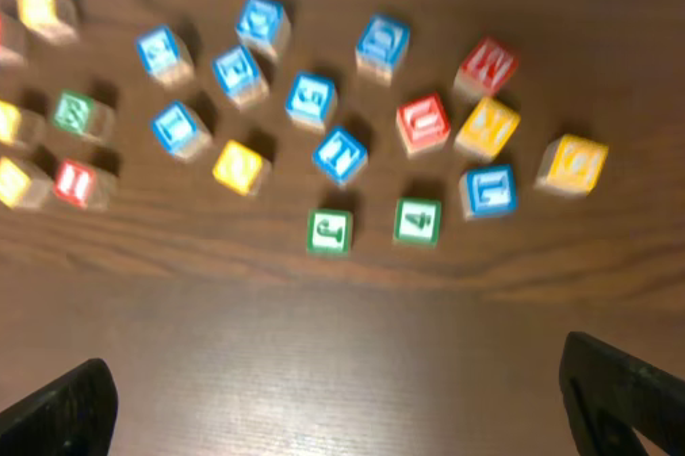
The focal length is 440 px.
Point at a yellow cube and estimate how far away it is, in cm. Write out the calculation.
Pixel: (486, 130)
Edge pixels: (471, 154), (503, 106)
Apparent size = sqrt((503 - 471)^2 + (154 - 106)^2) = 58 px
Real size: about 3.9 cm
Depth = focal length * real size / apparent size = 440 * 3.9 / 58 = 29.6 cm
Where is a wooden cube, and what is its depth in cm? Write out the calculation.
Pixel: (20, 184)
Edge pixels: (5, 203), (33, 165)
Apparent size = sqrt((33 - 5)^2 + (203 - 165)^2) = 47 px
Real size: about 3.8 cm
Depth = focal length * real size / apparent size = 440 * 3.8 / 47 = 35.6 cm
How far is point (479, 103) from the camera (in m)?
0.336
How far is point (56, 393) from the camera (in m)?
0.077
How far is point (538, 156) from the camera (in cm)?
33.0
